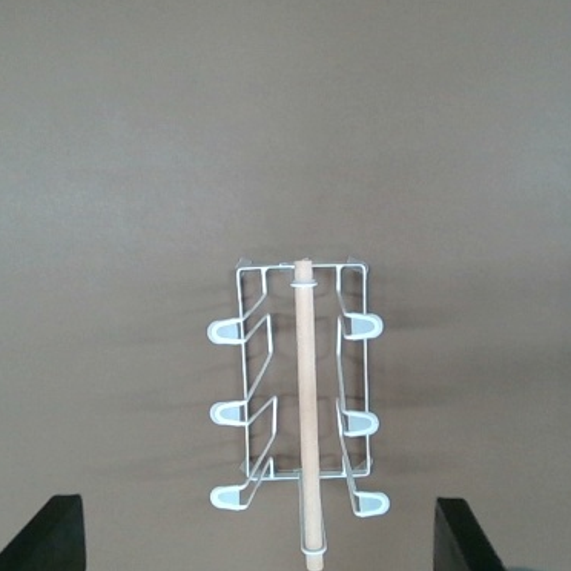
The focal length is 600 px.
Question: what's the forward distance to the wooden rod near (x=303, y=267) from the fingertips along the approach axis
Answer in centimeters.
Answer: 28.7cm

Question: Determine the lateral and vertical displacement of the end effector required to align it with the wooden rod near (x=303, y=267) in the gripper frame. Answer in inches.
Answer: Right 0.6in, then up 2.7in

